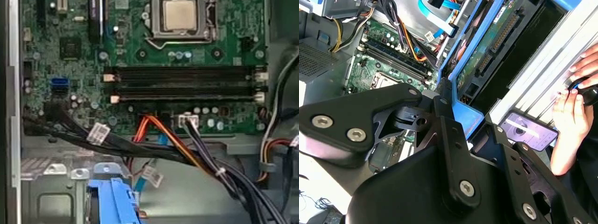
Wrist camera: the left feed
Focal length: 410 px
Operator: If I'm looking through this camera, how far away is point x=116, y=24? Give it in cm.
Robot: 41.3 centimetres
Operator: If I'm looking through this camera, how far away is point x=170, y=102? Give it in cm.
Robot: 41.3 centimetres
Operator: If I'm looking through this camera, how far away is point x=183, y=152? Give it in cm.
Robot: 36.8 centimetres
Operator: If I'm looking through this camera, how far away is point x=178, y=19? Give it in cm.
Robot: 41.7 centimetres
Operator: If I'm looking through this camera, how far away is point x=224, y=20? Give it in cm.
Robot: 43.0 centimetres
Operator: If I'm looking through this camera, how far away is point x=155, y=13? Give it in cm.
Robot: 41.4 centimetres
